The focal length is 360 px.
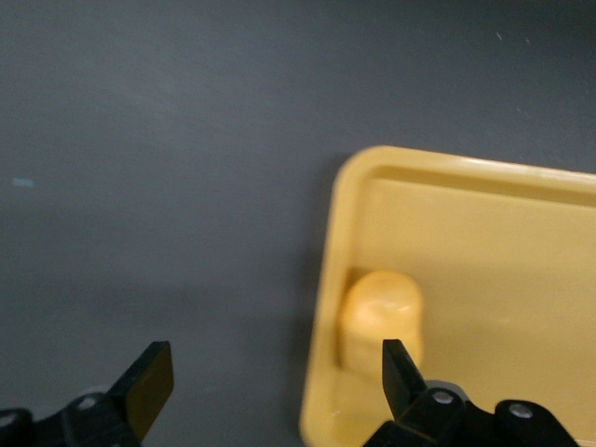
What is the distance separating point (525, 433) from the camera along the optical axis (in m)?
0.089

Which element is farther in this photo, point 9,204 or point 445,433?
point 9,204

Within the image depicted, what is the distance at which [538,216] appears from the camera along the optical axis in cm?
30.1

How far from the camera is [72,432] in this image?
92 mm

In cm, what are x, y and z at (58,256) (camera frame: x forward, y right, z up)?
(30.8, -20.9, -2.5)

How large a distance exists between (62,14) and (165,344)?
285mm

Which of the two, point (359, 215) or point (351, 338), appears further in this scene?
point (359, 215)

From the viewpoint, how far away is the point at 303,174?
0.981 ft

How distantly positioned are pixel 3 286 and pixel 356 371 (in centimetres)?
30.9

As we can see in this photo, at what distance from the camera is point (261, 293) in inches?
12.34

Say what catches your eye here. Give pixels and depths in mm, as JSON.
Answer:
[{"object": "tray", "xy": [503, 251], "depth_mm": 306}]

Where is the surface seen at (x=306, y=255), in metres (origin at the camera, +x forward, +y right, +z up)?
(0.309, 0.005, -0.024)

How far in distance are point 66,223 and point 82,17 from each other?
16.5 centimetres

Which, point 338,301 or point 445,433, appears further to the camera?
point 338,301

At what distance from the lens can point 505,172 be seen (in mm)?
270

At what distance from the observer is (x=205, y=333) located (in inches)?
12.53

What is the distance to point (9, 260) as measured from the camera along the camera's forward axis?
0.308 metres

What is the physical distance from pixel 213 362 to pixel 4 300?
0.624ft
